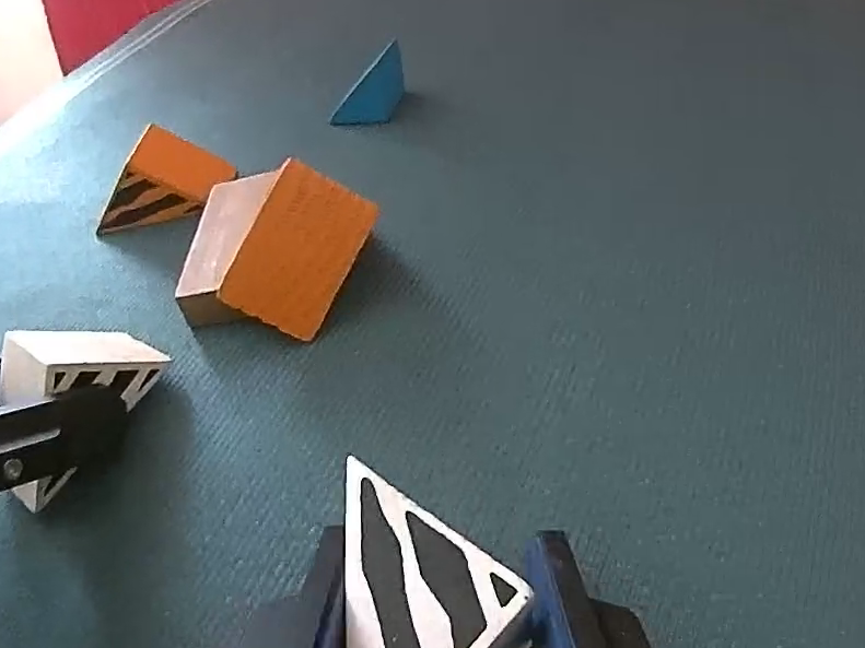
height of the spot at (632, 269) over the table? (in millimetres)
0 millimetres
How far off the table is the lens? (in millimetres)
125 millimetres
